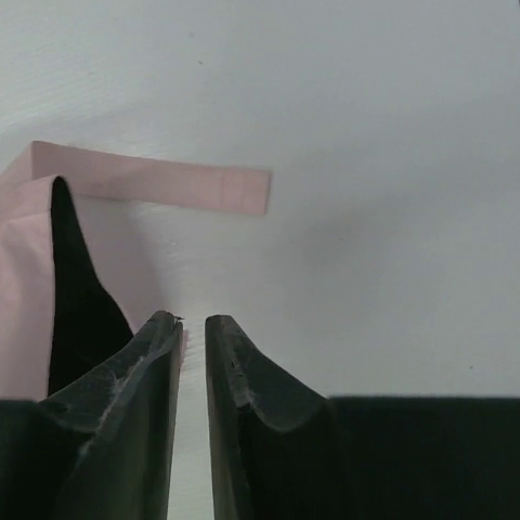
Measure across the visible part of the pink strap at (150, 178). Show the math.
Physical span ≈ 18.1 cm
Endpoints: (12, 163), (267, 191)
Span in the image = √((267 - 12)² + (191 - 163)²) = 257 px
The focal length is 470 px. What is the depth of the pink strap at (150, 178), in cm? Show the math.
Depth = focal length · physical span / span in the image = 470 · 18.1 / 257 = 33.1 cm
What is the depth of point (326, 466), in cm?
3.6
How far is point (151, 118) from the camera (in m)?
0.324
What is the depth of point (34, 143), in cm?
32.7
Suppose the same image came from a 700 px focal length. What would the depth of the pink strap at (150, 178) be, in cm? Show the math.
Depth = focal length · physical span / span in the image = 700 · 18.1 / 257 = 49.3 cm
